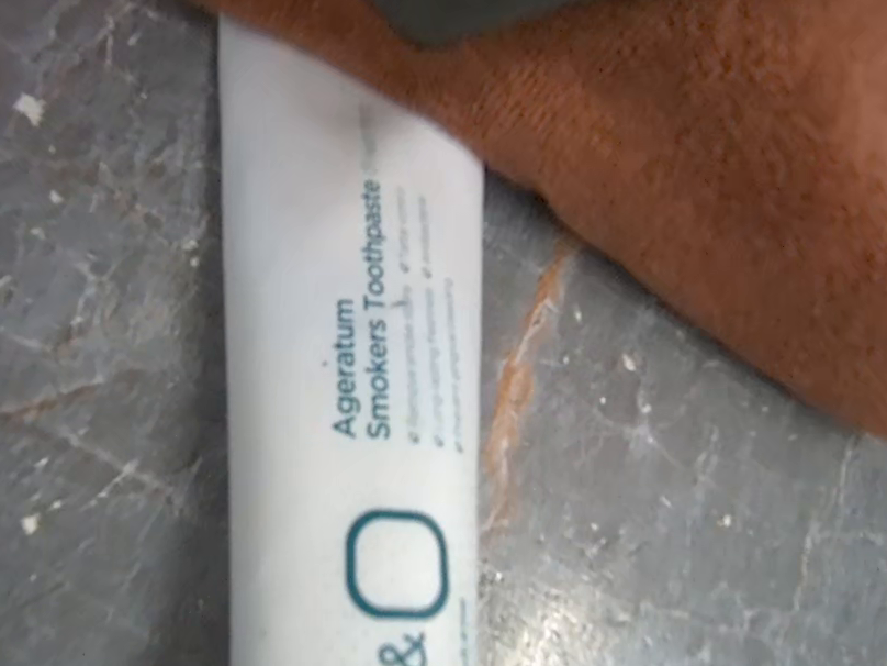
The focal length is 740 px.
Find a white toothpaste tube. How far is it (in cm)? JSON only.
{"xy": [351, 184], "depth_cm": 10.2}
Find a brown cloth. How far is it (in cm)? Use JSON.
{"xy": [761, 124], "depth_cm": 10.0}
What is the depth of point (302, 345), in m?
0.094
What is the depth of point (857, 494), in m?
0.140
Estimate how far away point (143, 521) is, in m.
0.104
